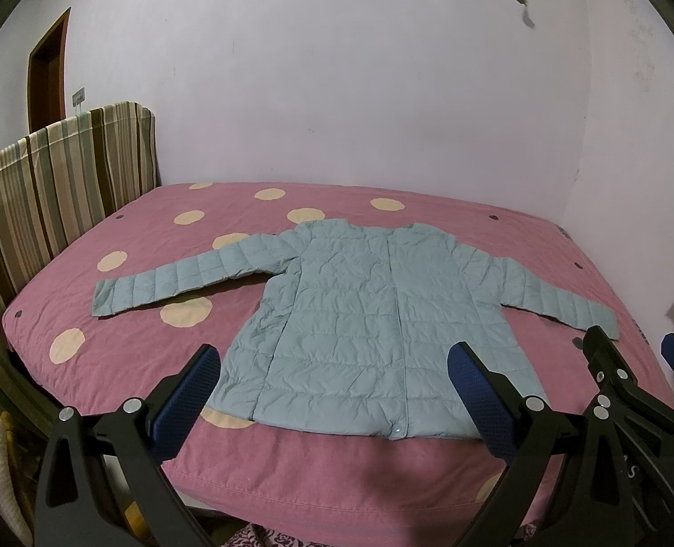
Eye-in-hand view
How far away does pixel (556,244) sit from the point where this was shot (cm)? Answer in a sentence.
Answer:
From where the picture was taken, pixel (556,244) is about 72.1 centimetres away.
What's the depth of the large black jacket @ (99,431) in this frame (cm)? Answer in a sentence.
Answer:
This photo doesn't show any large black jacket.
Which of these two is further from the camera: pixel (259,473), pixel (382,157)? Answer in a sentence.
Answer:
As for pixel (259,473) and pixel (382,157), the farther away is pixel (382,157).
Where in the image do you see a pink cover, and how far from the camera (in cm)?
Answer:
(343,476), 24.2 centimetres
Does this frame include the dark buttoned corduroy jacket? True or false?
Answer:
False.
Do you have the pale teal quilted jacket in sight? True or false?
Answer:
True.
